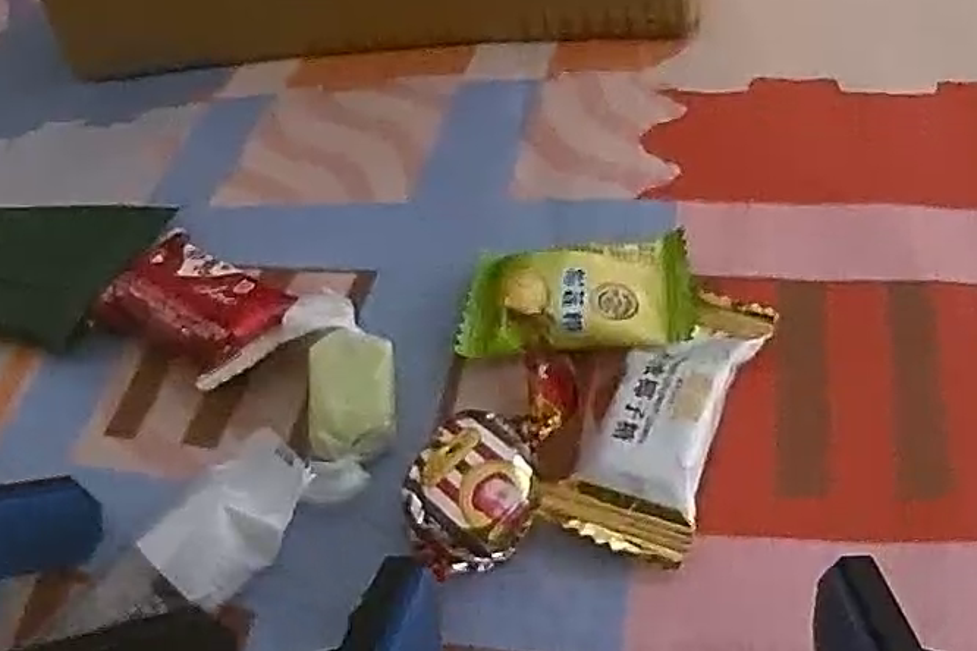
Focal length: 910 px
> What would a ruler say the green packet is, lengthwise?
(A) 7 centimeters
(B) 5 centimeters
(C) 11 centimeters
(B)
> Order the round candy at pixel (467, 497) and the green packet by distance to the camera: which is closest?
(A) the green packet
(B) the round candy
(B)
